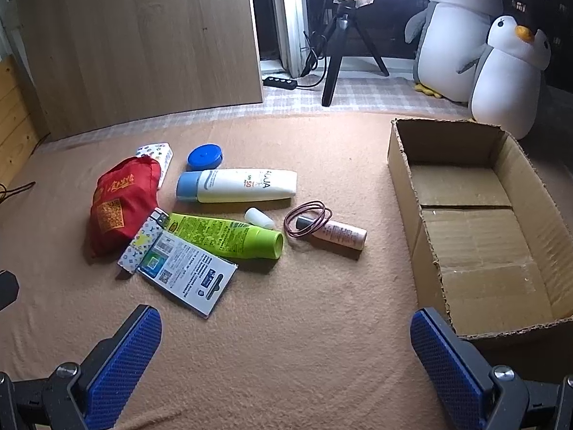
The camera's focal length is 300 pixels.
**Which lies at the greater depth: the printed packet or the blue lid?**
the blue lid

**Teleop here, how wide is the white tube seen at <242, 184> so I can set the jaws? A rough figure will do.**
The white tube seen at <242, 184>: about 0.04 metres.

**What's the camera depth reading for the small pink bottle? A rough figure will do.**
I'd estimate 0.29 metres.

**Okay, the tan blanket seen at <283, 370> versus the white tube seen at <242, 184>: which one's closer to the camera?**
I'd say the tan blanket.

